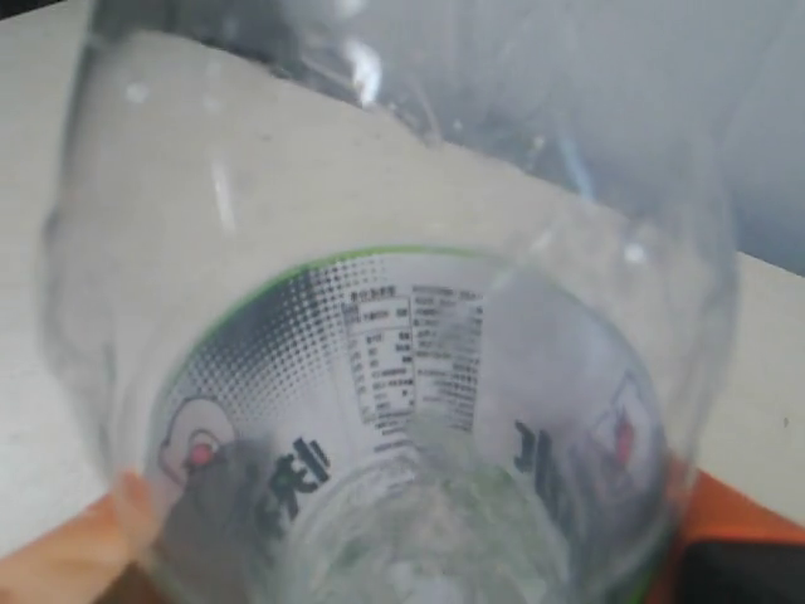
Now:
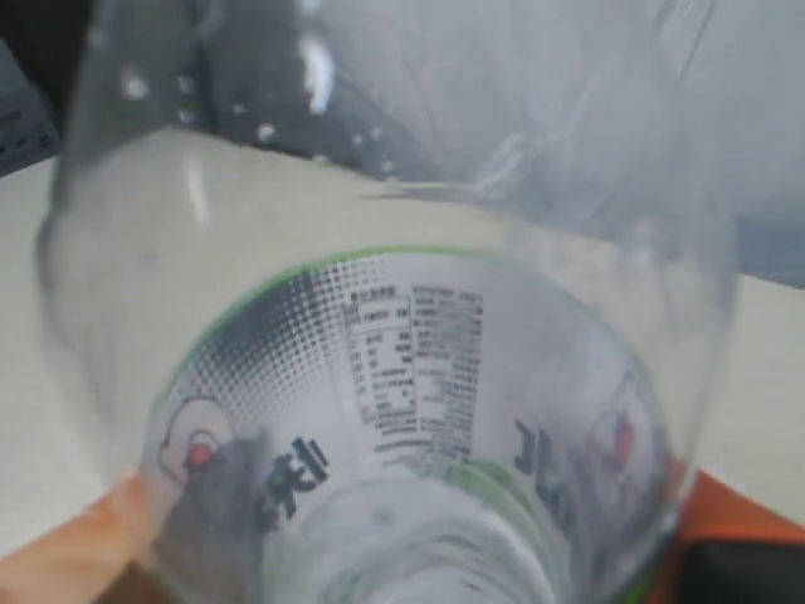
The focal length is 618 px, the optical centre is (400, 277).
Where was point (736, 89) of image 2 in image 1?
[619, 56]
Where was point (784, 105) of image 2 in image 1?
[650, 74]
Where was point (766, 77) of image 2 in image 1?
[641, 50]
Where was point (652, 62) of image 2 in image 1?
[561, 22]
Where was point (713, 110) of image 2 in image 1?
[600, 69]
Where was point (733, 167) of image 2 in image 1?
[608, 117]
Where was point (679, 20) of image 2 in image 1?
out of view
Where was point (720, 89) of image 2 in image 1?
[607, 54]
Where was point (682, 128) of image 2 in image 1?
[576, 80]
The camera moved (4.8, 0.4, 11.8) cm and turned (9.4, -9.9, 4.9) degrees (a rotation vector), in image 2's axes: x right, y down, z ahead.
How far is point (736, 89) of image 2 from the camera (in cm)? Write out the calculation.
Same point in image 1: (619, 56)
Lens distortion: small
Without the rotation = (619, 56) rotated by (-9.4, 9.9, -4.9) degrees = (717, 130)
Disparity in y = 130 - 89 = 41 px
Pixels from centre = 130 - 277 = -147 px
Depth = (focal length * move down - pixels from centre * move ahead) / disparity = (618 * 0.4 - (-147) * 11.8) / 41 = (247.2 - (-1734.6)) / 41 = 1981.8 / 41 = 48.3 cm
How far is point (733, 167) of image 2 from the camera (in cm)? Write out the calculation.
Same point in image 1: (608, 117)
Lens distortion: small
Without the rotation = (608, 117) rotated by (-9.4, 9.9, -4.9) degrees = (715, 192)
Disparity in y = 192 - 167 = 25 px
Pixels from centre = 192 - 277 = -85 px
Depth = (focal length * move down - pixels from centre * move ahead) / disparity = (618 * 0.4 - (-85) * 11.8) / 25 = (247.2 - (-1003)) / 25 = 1250.2 / 25 = 50.0 cm
